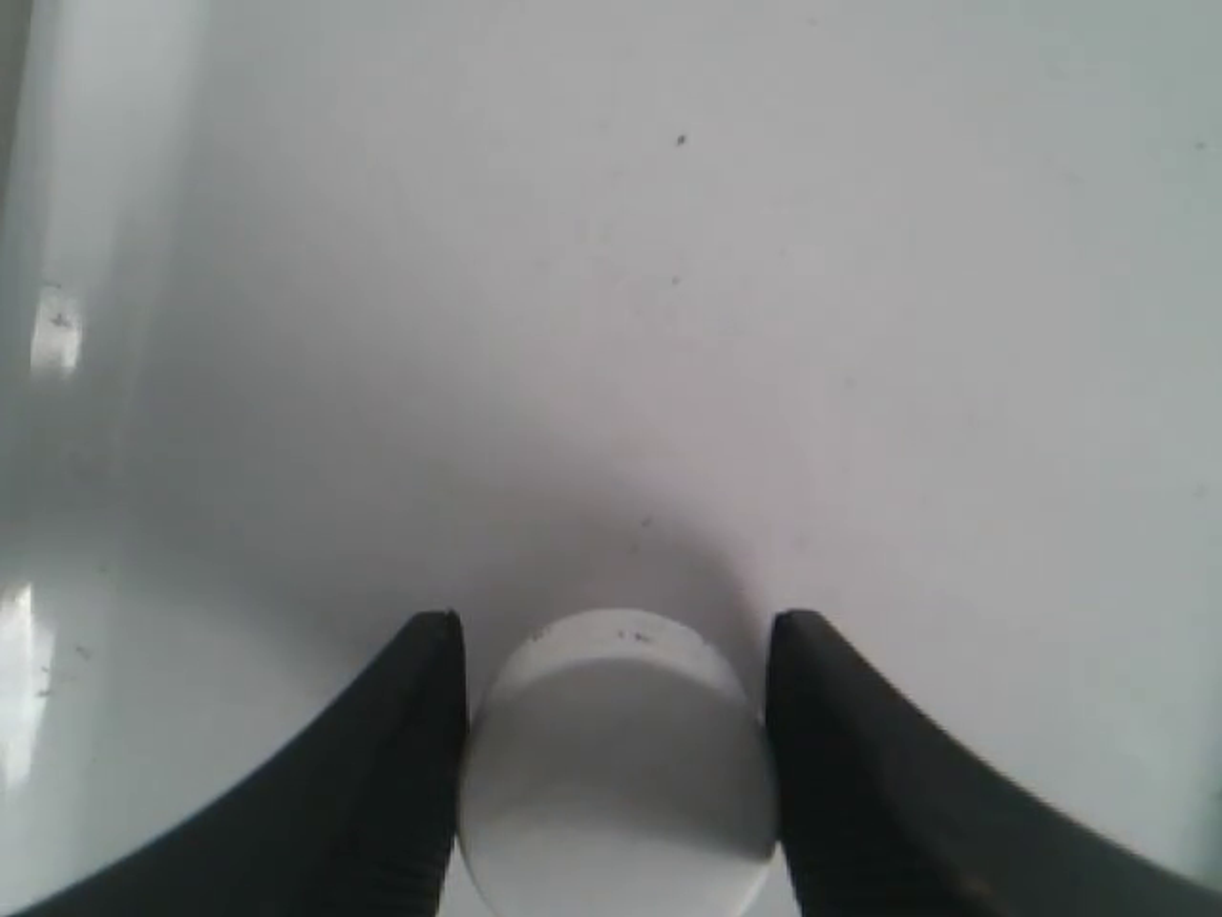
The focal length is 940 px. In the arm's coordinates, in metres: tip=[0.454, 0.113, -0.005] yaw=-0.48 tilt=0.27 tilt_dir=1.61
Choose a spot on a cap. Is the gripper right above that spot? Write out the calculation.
Cap: pixel (621, 774)
Where the gripper would land: (619, 693)
Gap right in the image ≈ 0.002 m
Gap up in the image ≈ -0.002 m
Image right, in the arm's axes = (cos(yaw), sin(yaw)) = (cos(-0.48), sin(-0.48)) = (0.887, -0.462)
Image up, in the arm's axes = (-sin(yaw), cos(yaw)) = (0.462, 0.887)
Move = gap right × image right + gap up × image up = 0.002 × (0.887, -0.462) + (-0.002) × (0.462, 0.887) = (0.001, -0.003) m
Target = tip + move = (0.454, 0.113) + (0.001, -0.003) = (0.455, 0.110) m
Distance to move = √(0.001² + (-0.003)²) = 0.003 m
Lined up (within 0.02 m)? 0.003 < 0.02, so yes
